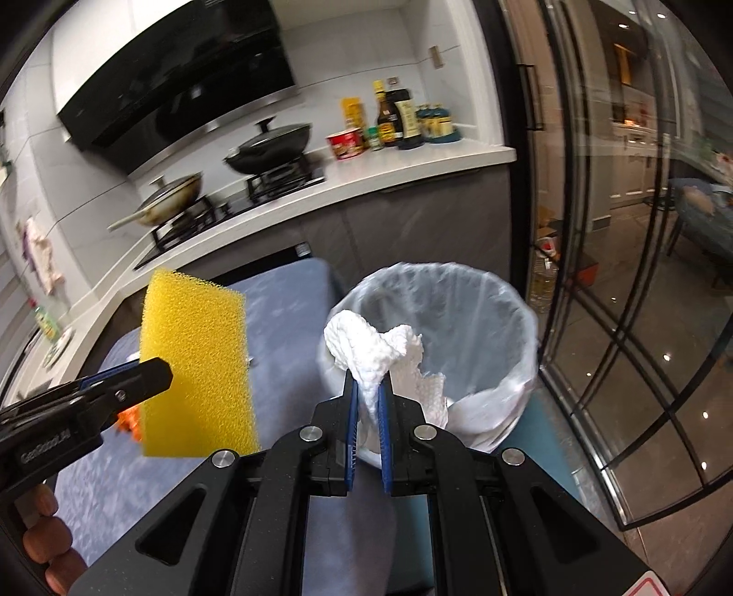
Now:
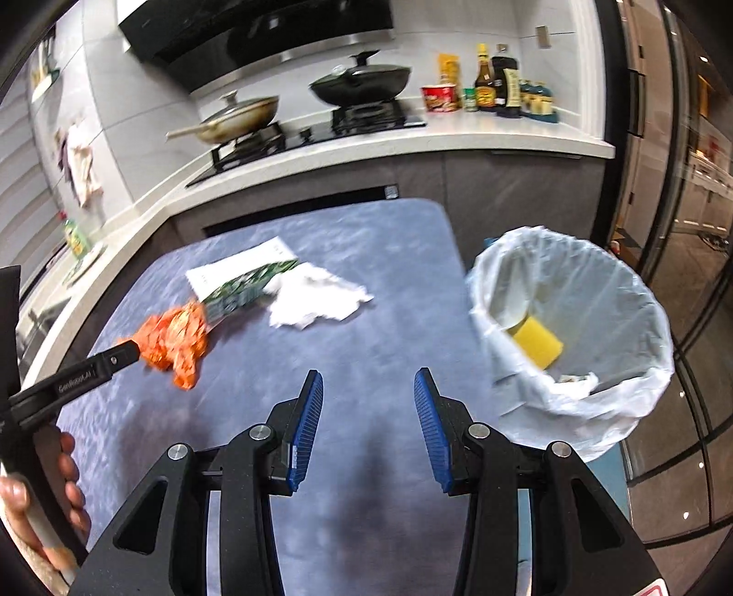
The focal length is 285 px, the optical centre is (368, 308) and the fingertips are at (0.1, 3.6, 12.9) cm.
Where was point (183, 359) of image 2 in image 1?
[136, 423]
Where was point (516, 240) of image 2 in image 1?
[371, 283]
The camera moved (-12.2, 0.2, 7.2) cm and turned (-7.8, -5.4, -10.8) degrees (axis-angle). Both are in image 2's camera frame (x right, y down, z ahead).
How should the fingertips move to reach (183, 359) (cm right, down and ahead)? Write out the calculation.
Same point in image 1: (136, 423)
Lens distortion: too large to triangulate
Depth ~ 25.1 cm
Right of the camera ~ -19.5 cm
Down from the camera ~ 5.3 cm
Offset = (right, down, depth) - fingertips = (-19.5, 5.3, 25.1) - (0.1, 3.6, 12.9) = (-19.6, 1.7, 12.2) cm
Would the fingertips close on that exact spot? no
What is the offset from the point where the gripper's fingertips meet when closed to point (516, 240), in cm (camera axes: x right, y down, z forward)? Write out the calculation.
Same point in image 1: (371, 283)
Lens distortion: too large to triangulate
Depth ~ 29.5 cm
Right of the camera ~ 17.3 cm
Down from the camera ~ -8.0 cm
Offset = (right, down, depth) - fingertips = (17.3, -8.0, 29.5) - (0.1, 3.6, 12.9) = (17.2, -11.6, 16.6) cm
Would the fingertips close on that exact spot? no
